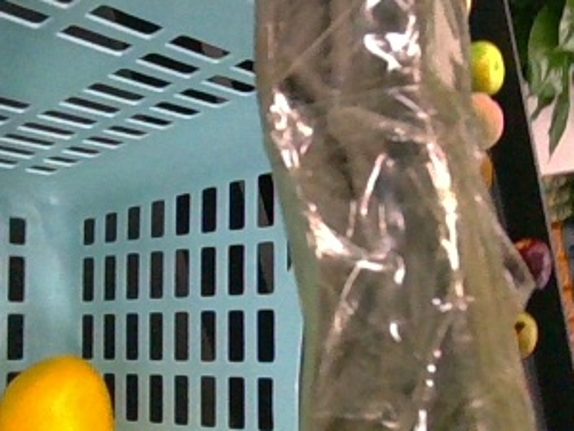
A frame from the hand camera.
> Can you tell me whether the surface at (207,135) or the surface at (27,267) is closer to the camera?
the surface at (207,135)
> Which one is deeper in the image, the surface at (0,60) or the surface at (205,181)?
the surface at (205,181)
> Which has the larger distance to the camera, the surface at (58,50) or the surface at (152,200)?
the surface at (152,200)
